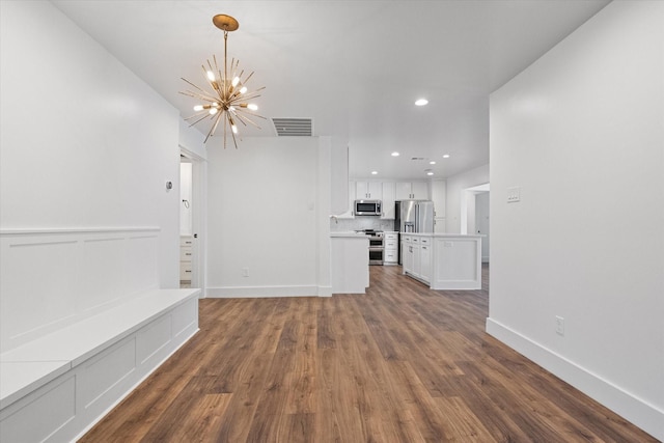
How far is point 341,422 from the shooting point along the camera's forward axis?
5.16 ft

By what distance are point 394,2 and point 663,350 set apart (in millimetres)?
2358

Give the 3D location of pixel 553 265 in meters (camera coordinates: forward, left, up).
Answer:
(2.17, -1.63, -0.32)

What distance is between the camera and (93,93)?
7.00ft

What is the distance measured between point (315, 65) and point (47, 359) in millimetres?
2533

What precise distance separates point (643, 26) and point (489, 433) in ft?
7.51

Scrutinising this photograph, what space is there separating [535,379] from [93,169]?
346cm

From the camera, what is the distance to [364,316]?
3.44 meters

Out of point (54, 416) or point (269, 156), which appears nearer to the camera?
point (54, 416)

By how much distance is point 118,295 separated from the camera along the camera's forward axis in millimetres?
2369

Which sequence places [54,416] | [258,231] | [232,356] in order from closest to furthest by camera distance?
1. [54,416]
2. [232,356]
3. [258,231]

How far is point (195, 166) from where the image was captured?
4.36 metres

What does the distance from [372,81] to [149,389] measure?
9.68 feet

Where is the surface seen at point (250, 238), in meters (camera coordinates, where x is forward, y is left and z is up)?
(4.43, 1.22, -0.25)

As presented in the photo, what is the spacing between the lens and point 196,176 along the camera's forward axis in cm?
434

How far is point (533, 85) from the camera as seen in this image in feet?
7.78

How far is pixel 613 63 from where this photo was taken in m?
1.74

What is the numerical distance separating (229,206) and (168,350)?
241 cm

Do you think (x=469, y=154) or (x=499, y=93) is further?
(x=469, y=154)

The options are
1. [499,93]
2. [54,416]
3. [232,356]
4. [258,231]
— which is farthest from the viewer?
[258,231]

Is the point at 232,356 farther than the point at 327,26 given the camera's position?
Yes

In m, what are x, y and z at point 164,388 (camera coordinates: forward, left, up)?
(1.92, 1.09, -1.08)

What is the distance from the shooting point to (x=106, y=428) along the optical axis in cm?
152
